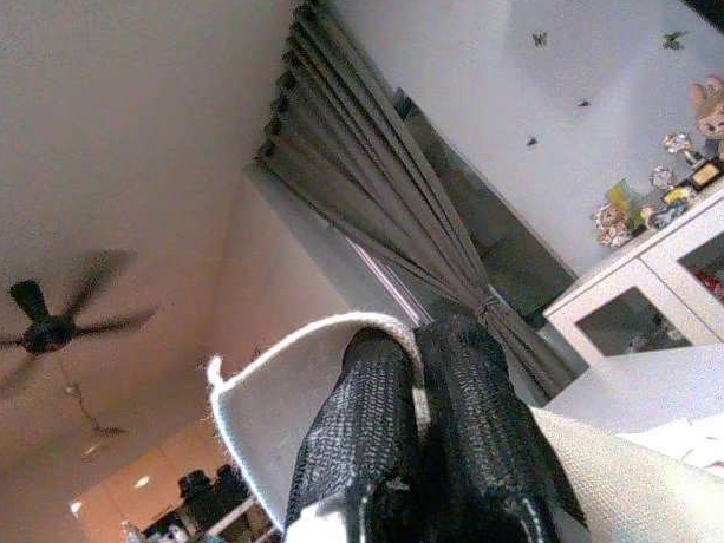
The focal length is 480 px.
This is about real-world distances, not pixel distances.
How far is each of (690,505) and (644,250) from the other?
4.010ft

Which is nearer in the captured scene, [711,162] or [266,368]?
[266,368]

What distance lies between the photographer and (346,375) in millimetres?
73

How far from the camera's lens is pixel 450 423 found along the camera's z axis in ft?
0.215

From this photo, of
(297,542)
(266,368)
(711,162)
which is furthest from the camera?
(711,162)

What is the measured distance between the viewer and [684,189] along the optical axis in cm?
112.2

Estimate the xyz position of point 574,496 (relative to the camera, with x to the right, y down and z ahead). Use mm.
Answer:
(28, 30, 62)

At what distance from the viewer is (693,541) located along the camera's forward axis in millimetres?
91

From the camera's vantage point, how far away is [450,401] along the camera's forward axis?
0.225 feet

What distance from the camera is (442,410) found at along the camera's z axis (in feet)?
0.228

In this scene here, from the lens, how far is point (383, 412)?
6.4 centimetres

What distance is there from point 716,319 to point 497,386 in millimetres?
1288

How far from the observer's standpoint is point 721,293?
106.8 centimetres

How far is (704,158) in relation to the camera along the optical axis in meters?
1.134

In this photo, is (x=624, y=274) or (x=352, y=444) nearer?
(x=352, y=444)

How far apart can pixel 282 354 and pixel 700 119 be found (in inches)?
52.73

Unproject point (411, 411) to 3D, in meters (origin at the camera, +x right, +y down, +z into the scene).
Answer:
(0.007, 0.020, 0.068)

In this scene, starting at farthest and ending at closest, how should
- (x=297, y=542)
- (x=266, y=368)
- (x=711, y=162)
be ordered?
1. (x=711, y=162)
2. (x=266, y=368)
3. (x=297, y=542)

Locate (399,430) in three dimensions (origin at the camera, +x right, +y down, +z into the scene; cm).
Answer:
(0.5, 2.1, 6.3)

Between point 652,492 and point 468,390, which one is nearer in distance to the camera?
point 468,390

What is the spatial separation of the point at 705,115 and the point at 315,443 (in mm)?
1352

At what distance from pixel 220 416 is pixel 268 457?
1.3cm

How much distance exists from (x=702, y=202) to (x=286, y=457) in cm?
122.0
